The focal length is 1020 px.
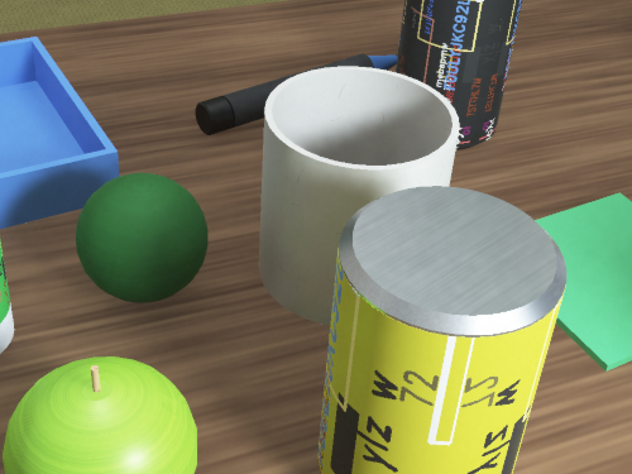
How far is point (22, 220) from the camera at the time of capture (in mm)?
494

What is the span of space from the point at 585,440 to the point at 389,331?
14.4 cm

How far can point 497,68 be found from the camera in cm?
54.1

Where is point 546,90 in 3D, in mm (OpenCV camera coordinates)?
(145, -92, 633)

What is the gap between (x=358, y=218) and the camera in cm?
33.3

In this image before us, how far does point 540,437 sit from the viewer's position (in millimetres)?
408

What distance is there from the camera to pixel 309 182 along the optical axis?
0.411 meters

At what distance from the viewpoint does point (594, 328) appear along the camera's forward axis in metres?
0.457

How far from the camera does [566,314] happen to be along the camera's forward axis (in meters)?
0.463

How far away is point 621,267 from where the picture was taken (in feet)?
1.616

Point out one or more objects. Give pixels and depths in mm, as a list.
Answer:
- mug [333, 190]: 408 mm
- jar [465, 5]: 510 mm

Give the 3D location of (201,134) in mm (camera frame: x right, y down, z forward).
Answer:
(-63, -57, 568)
